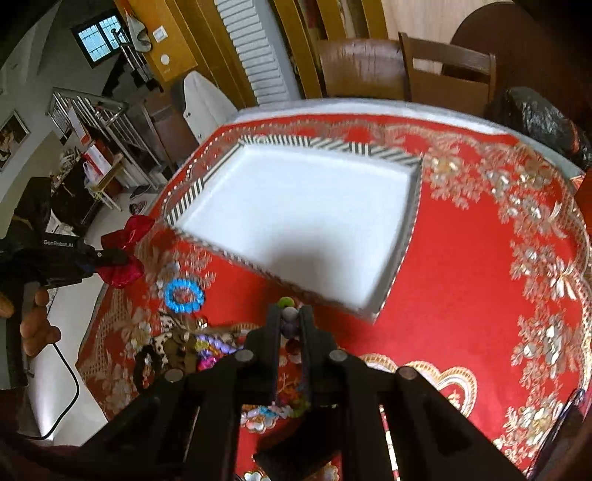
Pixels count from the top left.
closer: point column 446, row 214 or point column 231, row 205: Point column 446, row 214
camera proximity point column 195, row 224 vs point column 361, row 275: Point column 361, row 275
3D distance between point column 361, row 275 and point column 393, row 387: 17.4 centimeters
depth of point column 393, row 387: 6.3 centimeters
